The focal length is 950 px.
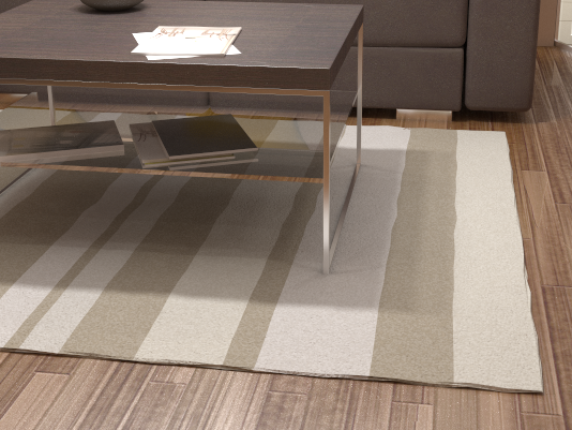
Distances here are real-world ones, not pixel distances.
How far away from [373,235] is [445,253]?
22cm

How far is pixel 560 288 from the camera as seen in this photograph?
2.42 meters

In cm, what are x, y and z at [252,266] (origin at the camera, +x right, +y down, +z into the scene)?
(-9, 14, 254)

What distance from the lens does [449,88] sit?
12.0 ft

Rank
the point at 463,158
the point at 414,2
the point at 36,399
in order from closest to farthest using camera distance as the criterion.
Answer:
the point at 36,399 < the point at 463,158 < the point at 414,2

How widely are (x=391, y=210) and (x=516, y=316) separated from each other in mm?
698

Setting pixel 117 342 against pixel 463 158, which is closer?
pixel 117 342

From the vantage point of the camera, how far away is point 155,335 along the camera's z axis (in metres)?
2.22

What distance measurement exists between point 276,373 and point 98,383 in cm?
38

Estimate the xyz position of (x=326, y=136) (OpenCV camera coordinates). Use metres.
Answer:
(0.10, -0.19, 2.34)

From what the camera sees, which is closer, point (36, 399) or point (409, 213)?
point (36, 399)

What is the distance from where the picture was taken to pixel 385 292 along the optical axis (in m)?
2.39

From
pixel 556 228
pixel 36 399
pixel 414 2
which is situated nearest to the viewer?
pixel 36 399

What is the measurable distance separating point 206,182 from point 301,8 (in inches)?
25.4

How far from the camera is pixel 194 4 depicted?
307cm

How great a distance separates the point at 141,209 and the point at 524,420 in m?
1.43

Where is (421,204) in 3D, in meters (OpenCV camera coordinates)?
(0.42, -0.03, 2.92)

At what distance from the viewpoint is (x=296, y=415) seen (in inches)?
76.2

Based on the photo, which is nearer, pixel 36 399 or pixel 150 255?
pixel 36 399

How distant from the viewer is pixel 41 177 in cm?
318

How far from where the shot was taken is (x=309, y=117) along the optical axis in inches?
114

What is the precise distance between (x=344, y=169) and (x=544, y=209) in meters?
0.69

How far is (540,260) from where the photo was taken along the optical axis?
2572 millimetres
